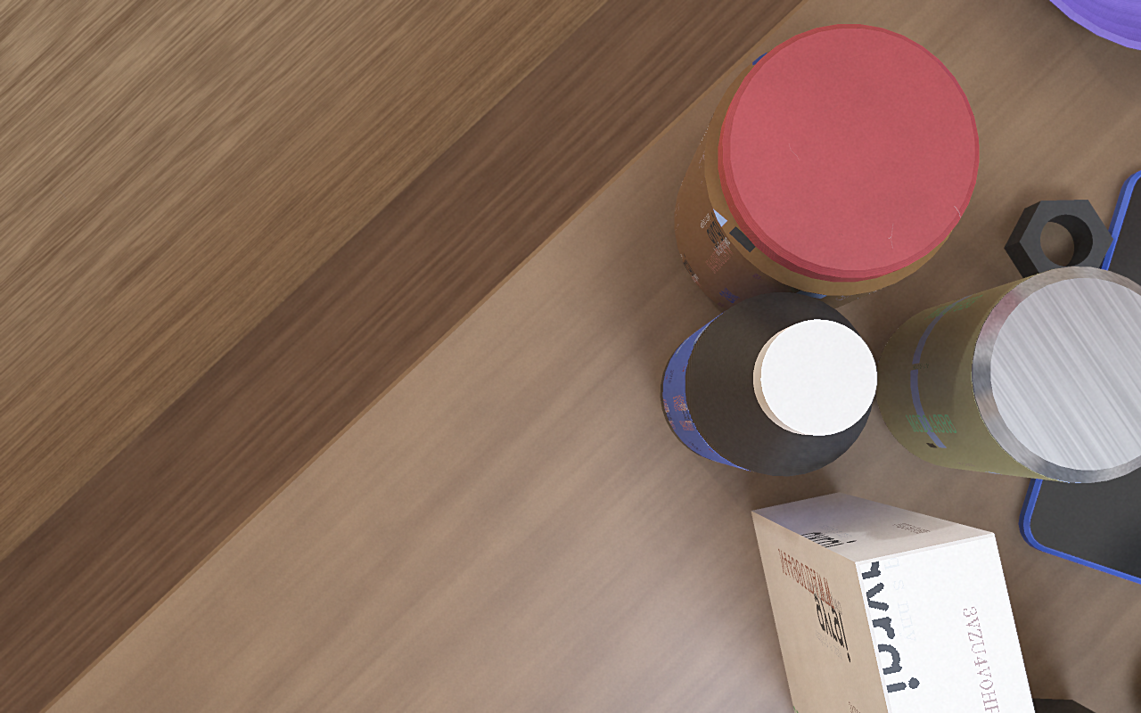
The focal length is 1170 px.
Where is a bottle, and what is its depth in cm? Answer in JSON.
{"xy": [771, 386], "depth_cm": 30.3}
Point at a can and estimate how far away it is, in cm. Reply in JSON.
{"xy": [1022, 379], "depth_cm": 35.3}
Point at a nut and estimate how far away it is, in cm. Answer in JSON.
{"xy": [1072, 219], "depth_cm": 46.6}
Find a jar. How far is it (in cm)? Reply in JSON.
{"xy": [827, 169], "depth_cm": 34.6}
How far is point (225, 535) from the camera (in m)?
1.324
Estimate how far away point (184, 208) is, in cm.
90.9
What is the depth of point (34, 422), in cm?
104.0
